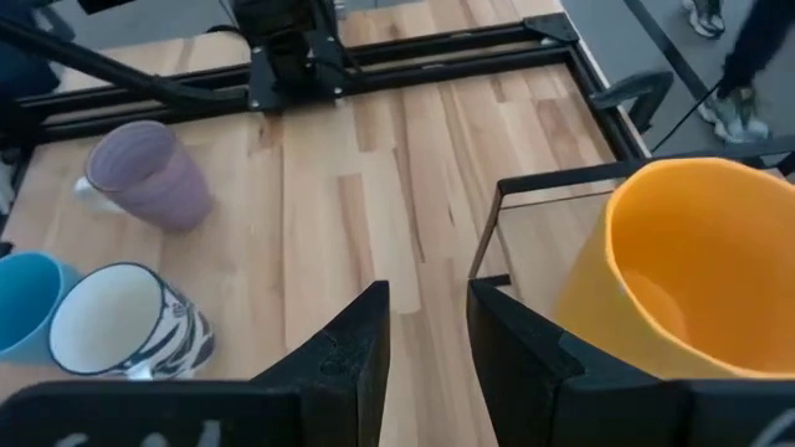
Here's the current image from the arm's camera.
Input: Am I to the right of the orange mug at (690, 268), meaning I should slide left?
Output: No.
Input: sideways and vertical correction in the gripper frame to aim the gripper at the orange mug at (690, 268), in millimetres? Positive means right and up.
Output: [137, -34]
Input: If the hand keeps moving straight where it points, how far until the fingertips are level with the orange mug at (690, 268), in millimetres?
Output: 83
